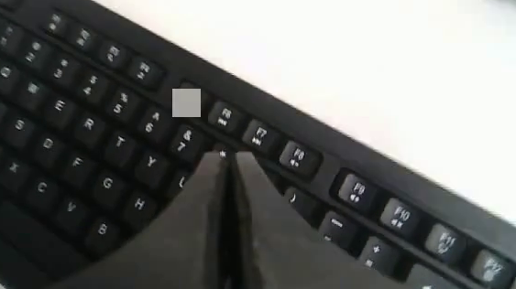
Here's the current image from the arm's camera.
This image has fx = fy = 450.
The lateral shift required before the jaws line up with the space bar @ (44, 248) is 88mm left.
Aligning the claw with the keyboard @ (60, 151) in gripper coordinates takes 82mm left and 39mm down.
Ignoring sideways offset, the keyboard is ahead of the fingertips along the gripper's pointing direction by 103mm.
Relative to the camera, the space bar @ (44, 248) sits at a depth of 224mm.
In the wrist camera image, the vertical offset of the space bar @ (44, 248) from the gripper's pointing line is 81mm down.
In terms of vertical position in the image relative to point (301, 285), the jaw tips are further up.
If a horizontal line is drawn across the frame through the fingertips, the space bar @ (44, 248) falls below it.
